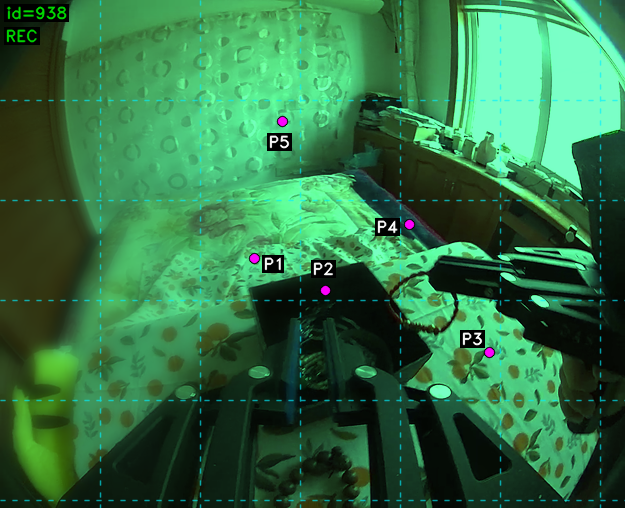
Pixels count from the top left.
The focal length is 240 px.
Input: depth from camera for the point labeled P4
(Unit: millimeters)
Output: Roughly 974 mm.
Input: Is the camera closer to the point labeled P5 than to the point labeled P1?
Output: No.
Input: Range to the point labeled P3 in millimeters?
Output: Roughly 222 mm.
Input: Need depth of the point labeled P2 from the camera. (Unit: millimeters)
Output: Roughly 259 mm.
